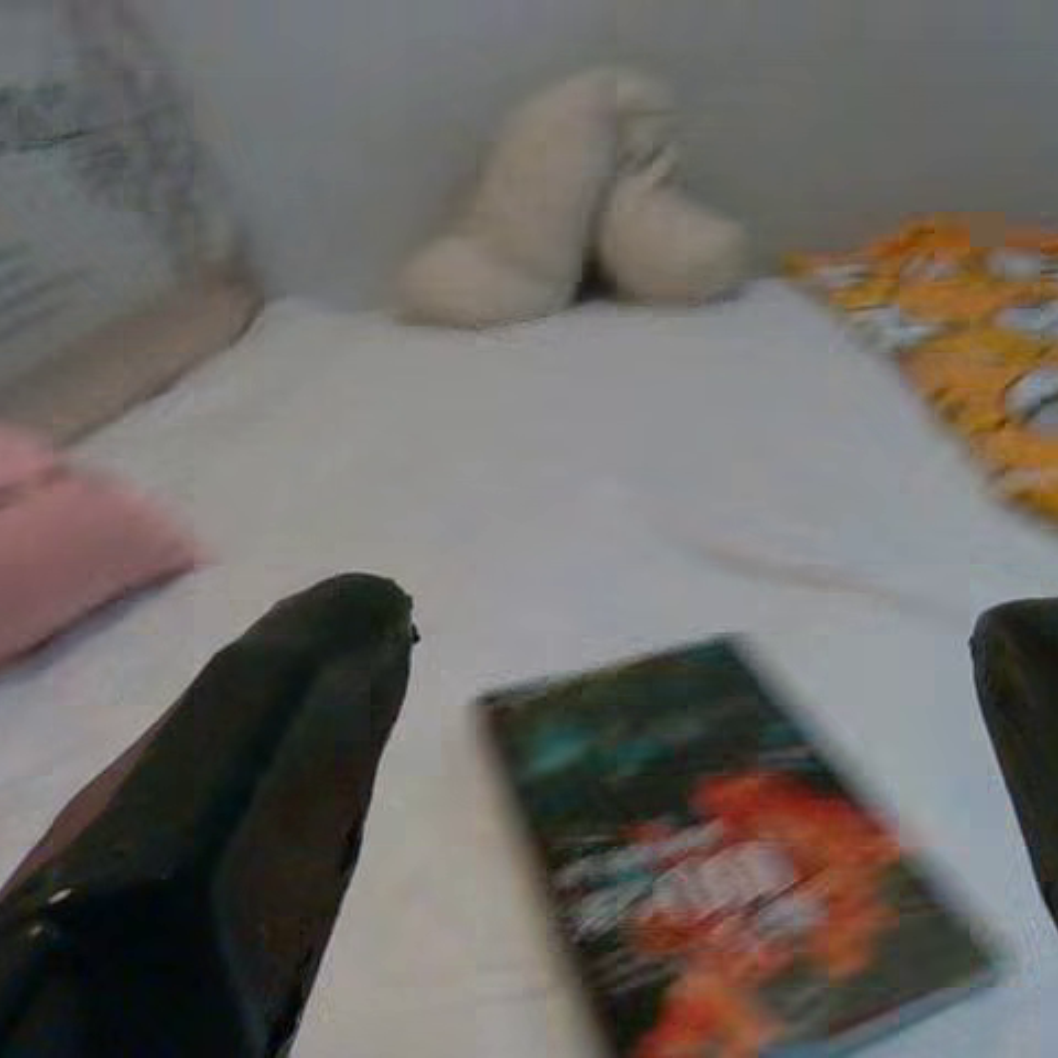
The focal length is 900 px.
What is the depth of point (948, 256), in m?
1.25
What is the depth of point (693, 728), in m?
0.42
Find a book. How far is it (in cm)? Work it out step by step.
Location: (728, 860)
Edge pixels: (553, 921), (858, 794)
Span in pixels = √((858 - 553)² + (921 - 794)²) = 330 px
Physical span ≈ 13.9 cm
Distance from the camera = focal length × physical span / span in pixels = 900 × 13.9 / 330 = 37.9 cm
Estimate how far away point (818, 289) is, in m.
1.18
